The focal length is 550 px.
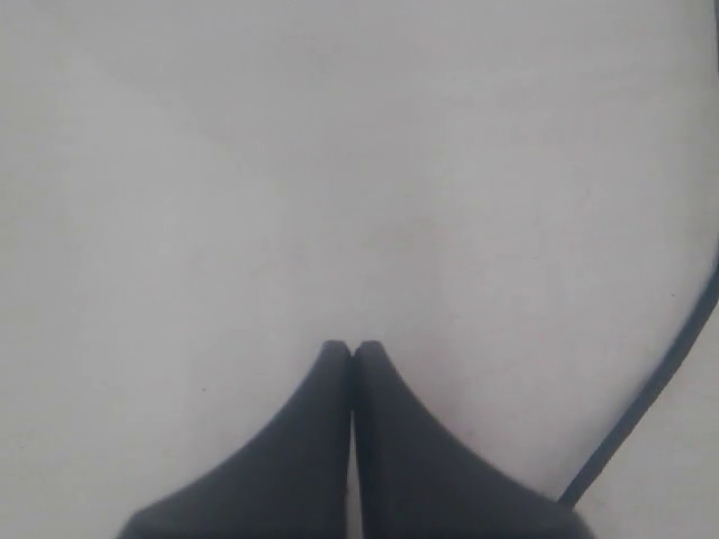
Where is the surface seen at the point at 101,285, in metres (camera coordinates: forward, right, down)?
(0.286, -0.131, 0.021)

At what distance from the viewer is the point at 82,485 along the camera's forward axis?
0.849 feet

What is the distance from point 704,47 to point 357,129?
0.637 feet

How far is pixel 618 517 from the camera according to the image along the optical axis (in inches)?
9.55

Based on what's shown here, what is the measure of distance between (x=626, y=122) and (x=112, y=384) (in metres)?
0.293

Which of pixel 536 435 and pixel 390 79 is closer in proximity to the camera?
pixel 536 435

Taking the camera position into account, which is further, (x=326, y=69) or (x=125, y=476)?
(x=326, y=69)

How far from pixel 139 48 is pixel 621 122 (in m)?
0.273

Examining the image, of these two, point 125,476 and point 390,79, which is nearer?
point 125,476

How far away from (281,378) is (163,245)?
0.309ft

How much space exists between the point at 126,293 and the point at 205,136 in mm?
94

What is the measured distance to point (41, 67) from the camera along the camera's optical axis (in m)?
0.325

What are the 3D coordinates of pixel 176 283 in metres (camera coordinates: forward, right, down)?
(0.284, -0.093, 0.020)

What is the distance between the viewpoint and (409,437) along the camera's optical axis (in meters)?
0.076

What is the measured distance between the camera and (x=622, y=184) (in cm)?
28.4

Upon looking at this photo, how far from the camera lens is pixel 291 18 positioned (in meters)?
0.327

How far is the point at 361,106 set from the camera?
0.308 meters

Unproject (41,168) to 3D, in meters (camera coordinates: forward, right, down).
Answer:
(0.306, -0.174, -0.042)

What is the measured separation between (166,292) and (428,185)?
14.6 centimetres

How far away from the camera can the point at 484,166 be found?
0.292 meters

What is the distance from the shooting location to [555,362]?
26.2cm
